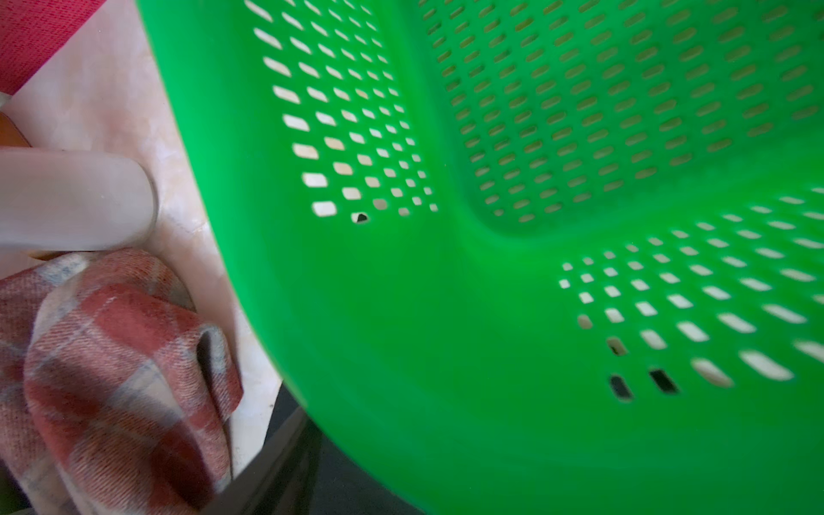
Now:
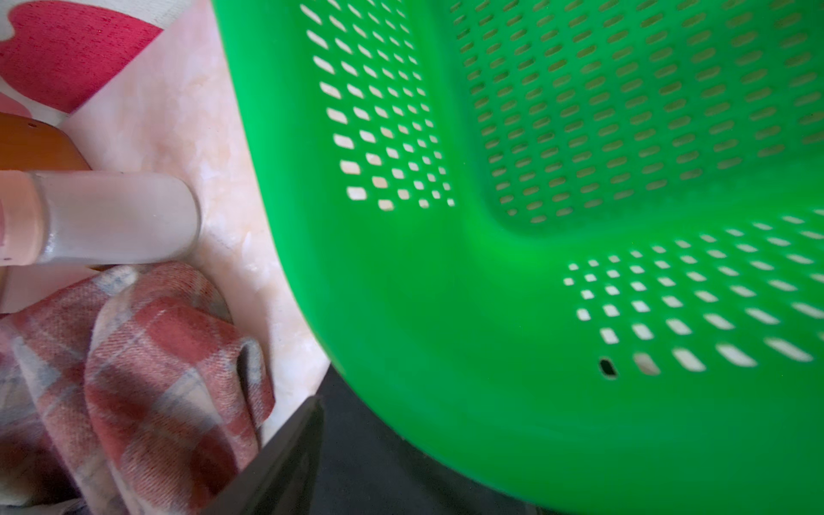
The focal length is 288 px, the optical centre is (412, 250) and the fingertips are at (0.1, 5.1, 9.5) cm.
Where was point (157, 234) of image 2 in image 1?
[108, 218]
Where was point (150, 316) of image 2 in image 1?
[98, 304]
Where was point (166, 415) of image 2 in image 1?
[122, 410]
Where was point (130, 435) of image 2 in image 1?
[78, 433]
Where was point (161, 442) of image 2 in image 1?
[116, 439]
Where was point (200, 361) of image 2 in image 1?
[156, 350]
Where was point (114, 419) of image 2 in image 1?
[60, 416]
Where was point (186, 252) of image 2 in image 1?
[143, 237]
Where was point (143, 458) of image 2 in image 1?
[94, 457]
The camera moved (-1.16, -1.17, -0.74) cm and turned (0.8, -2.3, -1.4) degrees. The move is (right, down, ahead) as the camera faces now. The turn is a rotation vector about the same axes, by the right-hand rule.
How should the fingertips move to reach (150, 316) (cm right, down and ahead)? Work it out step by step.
Same point in image 1: (98, 304)
Lens distortion: small
With the camera's turn undone = (98, 304) rotated by (-0.8, 2.3, 1.4) degrees = (120, 299)
Disparity in x = 120 - 150 = -30 px
Pixels from centre = 120 - 412 = -292 px
Depth = (focal length * move right - pixels from centre * move ahead) / disparity = (288 * (-1.16) - (-292) * (-0.74)) / (-30) = (-334.08 - 216.08) / (-30) = -550.16 / (-30) = 18.3 cm
Right of the camera: about -16.7 cm
Down from the camera: about 3.9 cm
Offset = (right, down, depth) - fingertips = (-16.7, 3.9, 18.3) - (0.1, 5.1, 9.5) = (-16.8, -1.2, 8.8) cm
Would the fingertips close on that exact spot? no
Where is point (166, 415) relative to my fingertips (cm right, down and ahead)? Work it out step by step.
Same point in image 1: (122, 410)
Lens distortion: small
With the camera's turn undone = (122, 410) rotated by (-0.8, 2.3, 1.4) degrees = (139, 402)
Disparity in x = 139 - 166 = -27 px
Pixels from centre = 139 - 412 = -273 px
Depth = (focal length * move right - pixels from centre * move ahead) / disparity = (288 * (-1.16) - (-273) * (-0.74)) / (-27) = (-334.08 - 202.02) / (-27) = -536.1 / (-27) = 19.9 cm
Right of the camera: about -17.0 cm
Down from the camera: about 10.6 cm
Offset = (right, down, depth) - fingertips = (-17.0, 10.6, 19.9) - (0.1, 5.1, 9.5) = (-17.1, 5.5, 10.4) cm
Would the fingertips close on that exact spot? no
